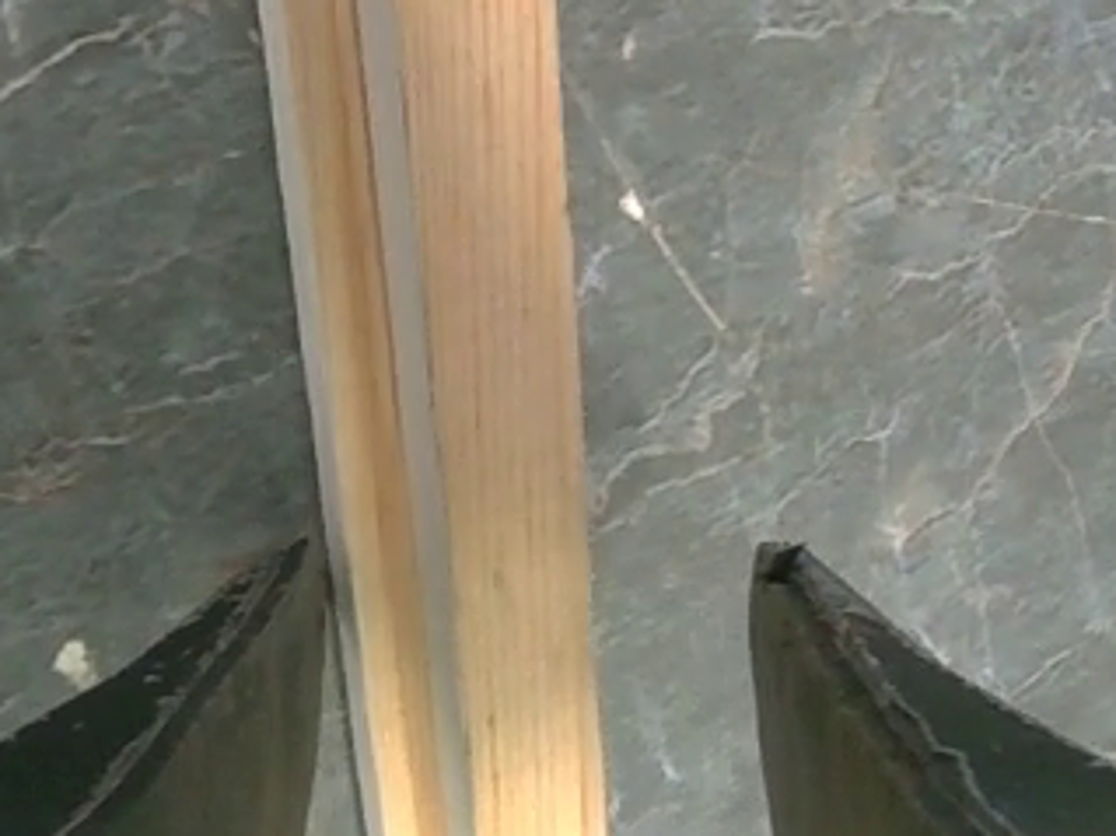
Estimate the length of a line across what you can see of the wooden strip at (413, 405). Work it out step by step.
Physical size ≈ 2.6 cm
Opposite edges: (316, 413), (578, 392)
Size in pixels = sqrt((578 - 316)^2 + (413 - 392)^2) = 263 px
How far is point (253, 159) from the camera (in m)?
0.140
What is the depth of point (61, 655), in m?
0.145
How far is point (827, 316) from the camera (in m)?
0.177
